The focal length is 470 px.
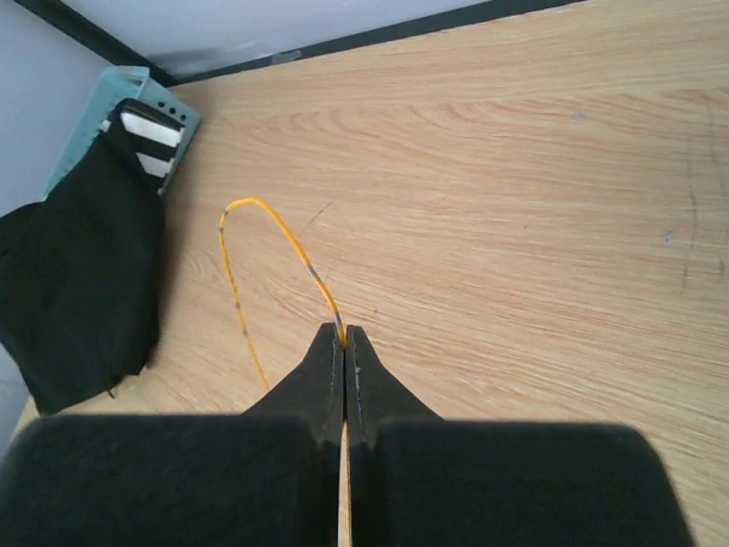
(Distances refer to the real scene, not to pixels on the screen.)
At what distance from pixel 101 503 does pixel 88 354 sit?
0.58m

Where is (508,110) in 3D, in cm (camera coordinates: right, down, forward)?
(9.2, -10.5, 30.5)

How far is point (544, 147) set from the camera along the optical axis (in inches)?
11.03

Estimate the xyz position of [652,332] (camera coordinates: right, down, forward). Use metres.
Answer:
(0.131, 0.027, 0.214)

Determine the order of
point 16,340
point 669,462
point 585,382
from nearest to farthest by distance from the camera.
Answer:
point 669,462, point 585,382, point 16,340

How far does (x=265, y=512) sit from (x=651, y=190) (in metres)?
0.26

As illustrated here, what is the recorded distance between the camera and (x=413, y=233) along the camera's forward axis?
323mm

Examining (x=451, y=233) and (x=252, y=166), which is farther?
(x=252, y=166)

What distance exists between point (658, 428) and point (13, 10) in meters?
0.86

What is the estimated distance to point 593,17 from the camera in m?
0.29

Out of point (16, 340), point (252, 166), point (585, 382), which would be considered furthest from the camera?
point (16, 340)

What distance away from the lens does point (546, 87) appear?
0.958 feet

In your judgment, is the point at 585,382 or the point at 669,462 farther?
the point at 585,382

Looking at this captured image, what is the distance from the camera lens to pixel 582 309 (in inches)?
9.31

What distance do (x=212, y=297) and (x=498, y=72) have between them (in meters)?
0.32

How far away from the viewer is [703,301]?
20.5 cm

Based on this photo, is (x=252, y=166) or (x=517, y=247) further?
(x=252, y=166)

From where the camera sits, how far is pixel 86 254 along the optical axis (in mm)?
510

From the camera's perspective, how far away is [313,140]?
0.43 meters

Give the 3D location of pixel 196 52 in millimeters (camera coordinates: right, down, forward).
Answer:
(-235, -309, 656)

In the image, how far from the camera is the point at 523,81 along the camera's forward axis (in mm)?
305

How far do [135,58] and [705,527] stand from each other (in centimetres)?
86.0

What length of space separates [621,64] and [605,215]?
0.303 feet
